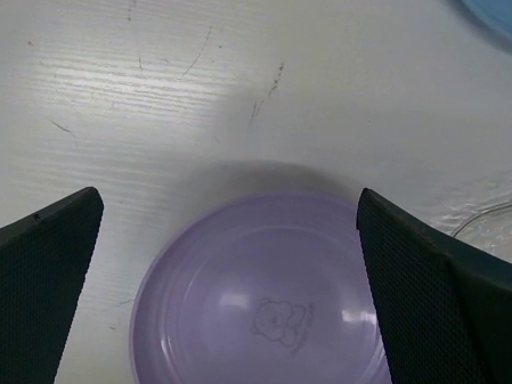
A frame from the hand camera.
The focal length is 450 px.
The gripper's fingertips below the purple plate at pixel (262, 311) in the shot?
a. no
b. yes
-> a
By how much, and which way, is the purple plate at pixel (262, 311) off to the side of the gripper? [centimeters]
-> Right 1.8 centimeters.
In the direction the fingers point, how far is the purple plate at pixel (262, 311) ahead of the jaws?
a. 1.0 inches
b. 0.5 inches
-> a
